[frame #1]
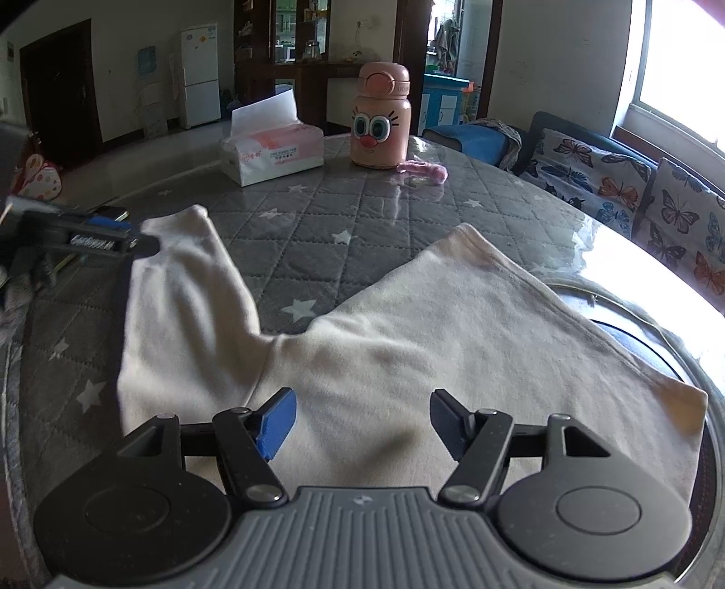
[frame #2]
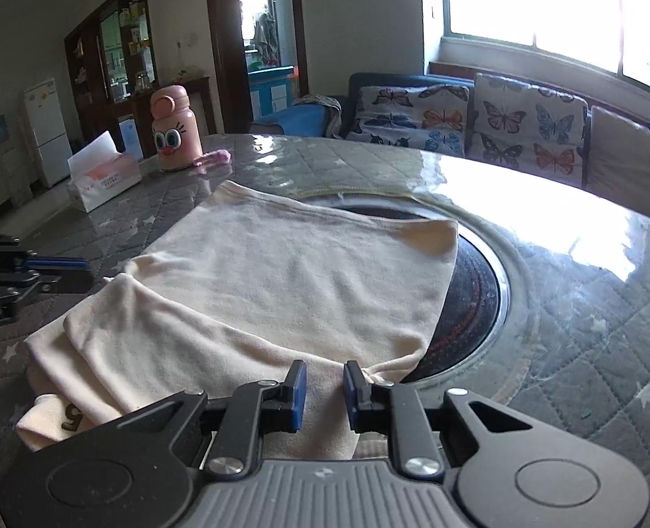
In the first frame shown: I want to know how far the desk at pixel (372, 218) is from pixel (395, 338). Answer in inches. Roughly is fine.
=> Roughly 7 inches
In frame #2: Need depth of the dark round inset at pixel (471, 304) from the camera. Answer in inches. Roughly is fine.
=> Roughly 10 inches
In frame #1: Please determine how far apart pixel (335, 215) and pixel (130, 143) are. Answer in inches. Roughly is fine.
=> Roughly 195 inches
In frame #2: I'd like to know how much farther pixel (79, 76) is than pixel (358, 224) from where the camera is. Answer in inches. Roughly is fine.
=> Roughly 110 inches
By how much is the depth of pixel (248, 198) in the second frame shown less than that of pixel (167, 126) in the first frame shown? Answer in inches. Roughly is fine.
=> 119 inches
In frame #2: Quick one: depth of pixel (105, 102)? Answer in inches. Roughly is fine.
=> Roughly 133 inches
